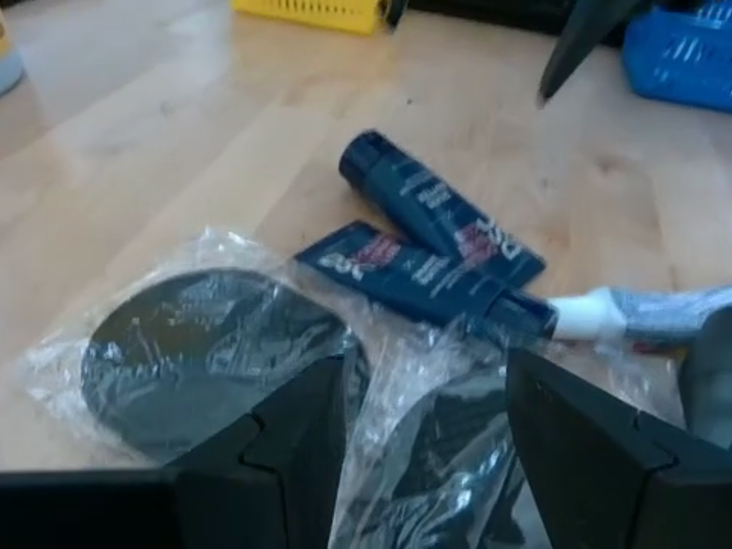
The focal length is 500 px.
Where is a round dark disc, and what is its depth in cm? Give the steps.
Pixel: (215, 334)
Edges: (95, 415), (292, 290)
Size in pixels = √((292 - 95)² + (415 - 290)²) = 233 px
True size ≈ 7.5 cm
Distance = focal length × true size / size in pixels = 500 × 7.5 / 233 = 16.1 cm
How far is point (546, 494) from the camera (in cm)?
8.6
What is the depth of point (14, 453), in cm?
14.3
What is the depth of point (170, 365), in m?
0.153
